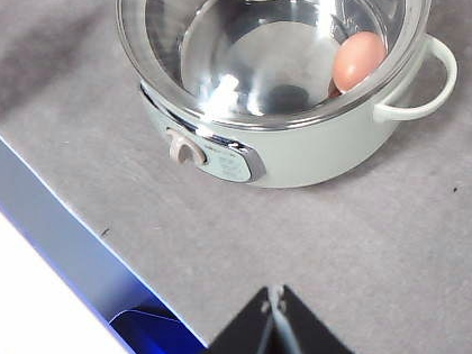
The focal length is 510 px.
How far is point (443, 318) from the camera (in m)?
0.43
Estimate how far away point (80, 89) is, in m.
0.54
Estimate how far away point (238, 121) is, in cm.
36.1
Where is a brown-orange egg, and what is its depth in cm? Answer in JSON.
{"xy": [359, 60], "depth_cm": 43.4}
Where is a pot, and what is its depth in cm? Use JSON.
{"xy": [301, 148], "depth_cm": 38.6}
